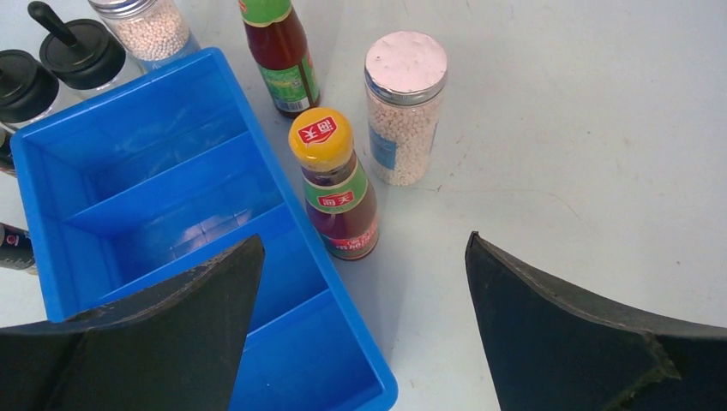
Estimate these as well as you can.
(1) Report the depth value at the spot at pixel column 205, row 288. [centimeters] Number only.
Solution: 9.5
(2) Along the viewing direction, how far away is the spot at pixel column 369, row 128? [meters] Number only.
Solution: 0.317
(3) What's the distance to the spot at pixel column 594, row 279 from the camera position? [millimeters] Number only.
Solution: 340
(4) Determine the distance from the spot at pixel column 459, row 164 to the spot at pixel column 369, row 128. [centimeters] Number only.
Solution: 12.1
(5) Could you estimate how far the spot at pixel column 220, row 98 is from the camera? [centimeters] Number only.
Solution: 39.1
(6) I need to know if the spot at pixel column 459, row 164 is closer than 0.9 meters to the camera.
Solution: yes
